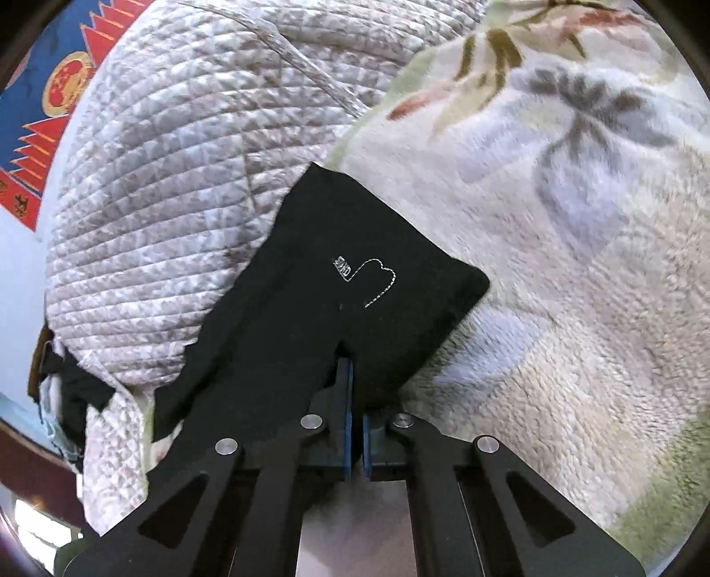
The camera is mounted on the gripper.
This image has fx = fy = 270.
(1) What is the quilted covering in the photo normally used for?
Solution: Covering a bed
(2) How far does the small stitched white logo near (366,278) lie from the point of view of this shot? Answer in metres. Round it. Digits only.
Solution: 0.16
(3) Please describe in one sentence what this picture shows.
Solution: A black two-fingered gripper is positioned at a piece of black fabric with a small white stitched design, which lies on a bed with quilted and floral-patterned coverings.
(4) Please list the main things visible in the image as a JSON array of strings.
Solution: ["black gripper fingers", "black fabric with a white stitched design", "quilted covering", "floral-patterned blanket", "red and blue decoration with a gold emblem", "pile of dark items"]
